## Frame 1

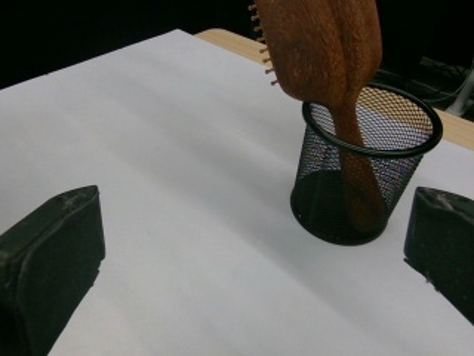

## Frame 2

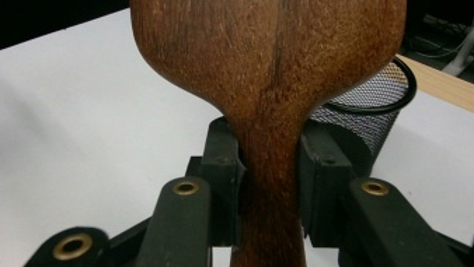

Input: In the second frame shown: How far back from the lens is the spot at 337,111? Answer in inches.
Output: 7.7 in, roughly.
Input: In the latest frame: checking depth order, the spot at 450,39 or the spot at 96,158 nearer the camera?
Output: The closer one is the spot at 96,158.
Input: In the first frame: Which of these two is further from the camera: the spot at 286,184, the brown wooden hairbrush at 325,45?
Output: I think the spot at 286,184.
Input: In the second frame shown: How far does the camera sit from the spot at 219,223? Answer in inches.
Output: Roughly 2.9 in.
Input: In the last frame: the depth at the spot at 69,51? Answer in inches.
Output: 16.7 in.
